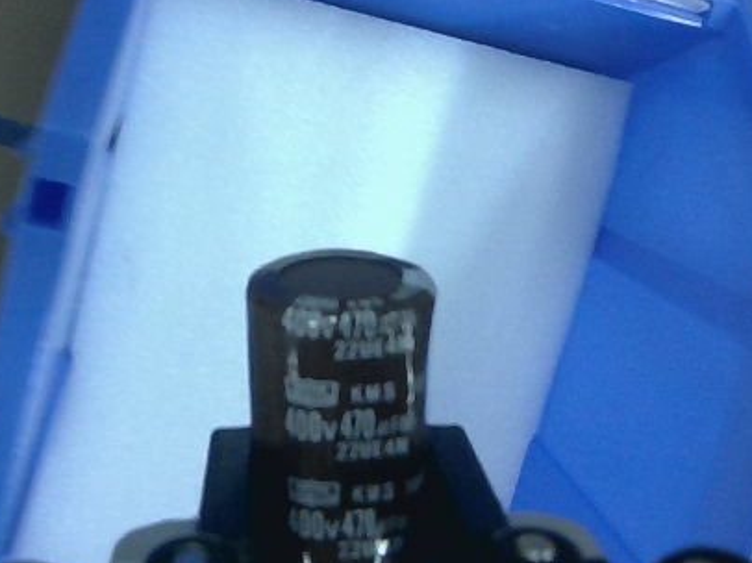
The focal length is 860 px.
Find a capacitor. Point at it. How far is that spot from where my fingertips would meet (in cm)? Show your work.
Where the fingertips would meet: pixel (337, 479), depth: about 16.0 cm
Capacitor: pixel (339, 319), depth: about 12.8 cm
Forward = object depth - fingertip depth = 12.8 - 16.0 = -3.2 cm
Right of the fingertips: about -0.2 cm
Down from the fingertips: about -3.6 cm
Distance = sqrt(forward^2 + right^2 + down^2) = sqrt((-3.2)^2 + (-0.2)^2 + (-3.6)^2) = 4.8 cm
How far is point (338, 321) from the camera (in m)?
0.128
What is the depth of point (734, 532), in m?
0.232
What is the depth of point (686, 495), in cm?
25.3
